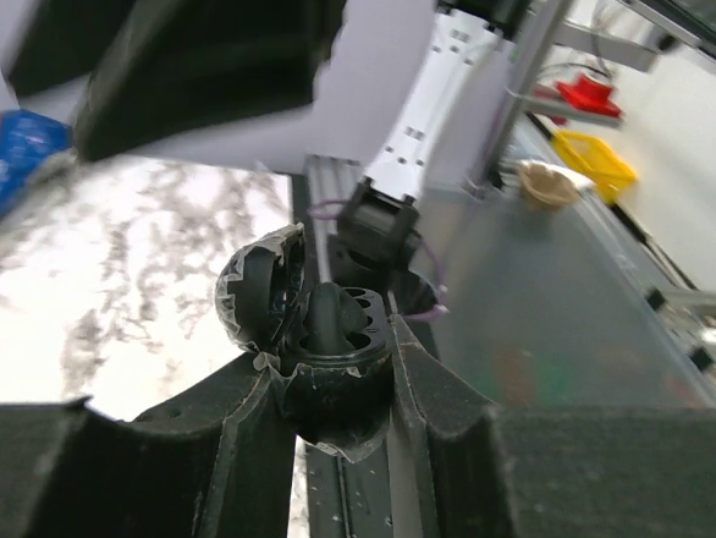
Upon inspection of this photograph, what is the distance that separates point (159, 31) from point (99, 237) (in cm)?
48.9

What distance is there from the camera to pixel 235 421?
0.235 feet

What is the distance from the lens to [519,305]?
649 millimetres

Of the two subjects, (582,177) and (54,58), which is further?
(582,177)

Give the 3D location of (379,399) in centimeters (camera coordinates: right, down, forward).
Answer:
(0.4, 2.6, 9.7)

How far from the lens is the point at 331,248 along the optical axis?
62.9 centimetres

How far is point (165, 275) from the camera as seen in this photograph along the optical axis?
1.772 feet

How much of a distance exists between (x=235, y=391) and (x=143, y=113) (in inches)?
4.09

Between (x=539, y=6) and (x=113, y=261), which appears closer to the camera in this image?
(x=113, y=261)

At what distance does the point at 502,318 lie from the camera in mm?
621

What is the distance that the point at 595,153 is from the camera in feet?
8.993

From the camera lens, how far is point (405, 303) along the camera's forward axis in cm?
59.3

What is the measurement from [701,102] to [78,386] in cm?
270.5

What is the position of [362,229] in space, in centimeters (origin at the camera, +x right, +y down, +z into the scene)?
(0.4, -4.0, 48.4)

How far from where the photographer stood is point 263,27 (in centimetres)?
15.8

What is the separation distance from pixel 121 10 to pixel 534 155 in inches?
38.50

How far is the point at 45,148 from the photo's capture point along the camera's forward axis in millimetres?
558

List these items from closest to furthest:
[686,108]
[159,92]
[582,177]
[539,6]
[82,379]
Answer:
[159,92] < [82,379] < [539,6] < [582,177] < [686,108]

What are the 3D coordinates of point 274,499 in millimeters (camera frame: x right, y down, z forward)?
(-17, 46, 95)

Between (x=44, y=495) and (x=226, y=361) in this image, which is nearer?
(x=44, y=495)

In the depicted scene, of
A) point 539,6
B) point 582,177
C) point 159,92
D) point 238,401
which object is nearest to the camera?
point 238,401

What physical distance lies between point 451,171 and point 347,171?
0.605 feet
